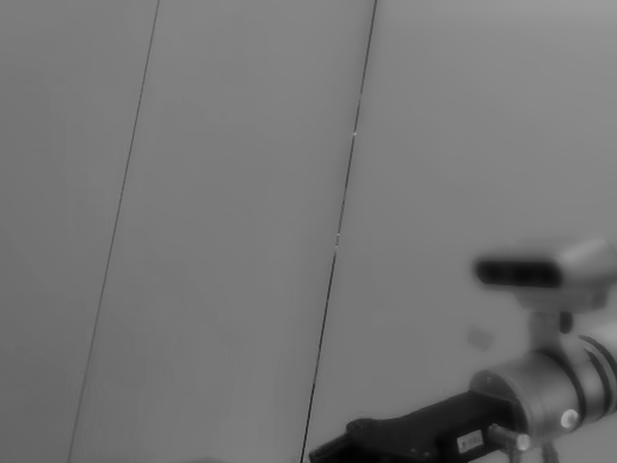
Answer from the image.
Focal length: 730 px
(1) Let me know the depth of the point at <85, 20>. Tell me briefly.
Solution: From the lens, the point at <85, 20> is about 21.7 inches away.
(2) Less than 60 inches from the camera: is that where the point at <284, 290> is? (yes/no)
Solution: yes
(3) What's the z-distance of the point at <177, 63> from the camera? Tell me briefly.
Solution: The point at <177, 63> lies at roughly 25.7 inches from the camera.
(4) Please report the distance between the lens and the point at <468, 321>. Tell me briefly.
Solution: From the viewpoint of this photo, the point at <468, 321> is 34.8 inches away.
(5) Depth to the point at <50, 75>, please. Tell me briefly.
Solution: In camera coordinates, the point at <50, 75> has a depth of 20.8 inches.
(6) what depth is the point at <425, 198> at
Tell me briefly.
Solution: The camera sees the point at <425, 198> at a depth of 36.6 inches.
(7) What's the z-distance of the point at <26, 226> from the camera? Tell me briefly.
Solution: The point at <26, 226> has a depth from the camera of 20.6 inches.
